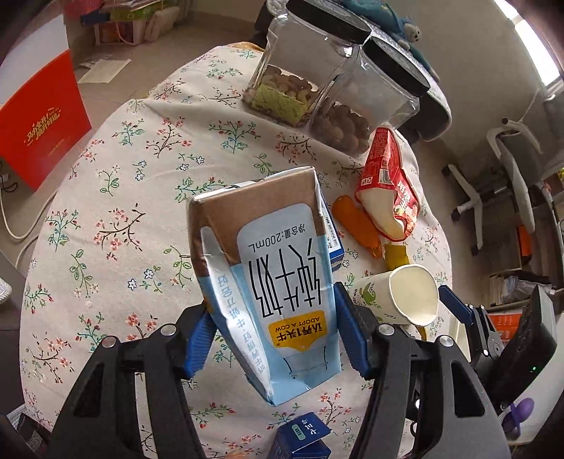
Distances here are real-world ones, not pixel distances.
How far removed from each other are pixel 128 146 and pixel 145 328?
0.182 metres

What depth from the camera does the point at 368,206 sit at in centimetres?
23.0

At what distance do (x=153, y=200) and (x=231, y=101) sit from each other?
165mm

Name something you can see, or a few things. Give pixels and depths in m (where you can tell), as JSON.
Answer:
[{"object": "red box", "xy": [38, 120]}, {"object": "office chair", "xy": [507, 183]}, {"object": "floral tablecloth", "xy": [123, 212], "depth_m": 0.163}]

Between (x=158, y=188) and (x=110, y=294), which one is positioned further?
(x=158, y=188)

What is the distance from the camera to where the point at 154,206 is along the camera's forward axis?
0.176 metres

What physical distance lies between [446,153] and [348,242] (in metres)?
1.431

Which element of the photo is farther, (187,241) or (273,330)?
(187,241)

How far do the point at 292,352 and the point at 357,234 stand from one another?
6.91 inches

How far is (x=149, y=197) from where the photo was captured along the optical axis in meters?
0.177

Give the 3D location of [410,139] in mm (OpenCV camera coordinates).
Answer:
(394, -278, 516)

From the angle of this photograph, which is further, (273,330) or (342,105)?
(342,105)

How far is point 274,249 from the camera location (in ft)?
0.287

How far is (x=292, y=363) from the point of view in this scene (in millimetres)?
98

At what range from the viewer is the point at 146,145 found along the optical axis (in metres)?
0.188

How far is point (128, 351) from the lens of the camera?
6.3 cm

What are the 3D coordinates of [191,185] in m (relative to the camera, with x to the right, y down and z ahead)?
(-0.083, -0.046, 0.195)

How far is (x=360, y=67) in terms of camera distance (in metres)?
0.168
